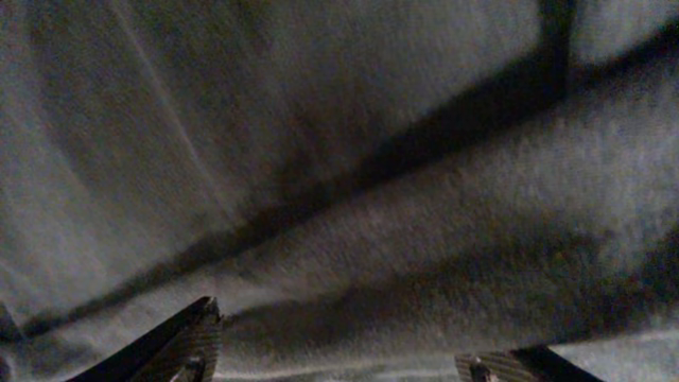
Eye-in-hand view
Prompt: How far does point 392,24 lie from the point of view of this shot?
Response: 7.5 centimetres

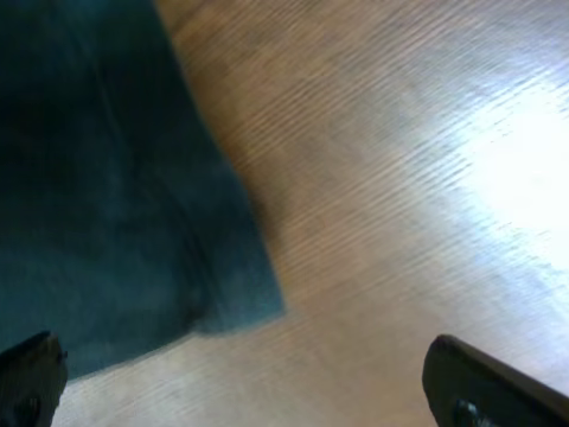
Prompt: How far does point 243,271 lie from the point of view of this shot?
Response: 14.2 centimetres

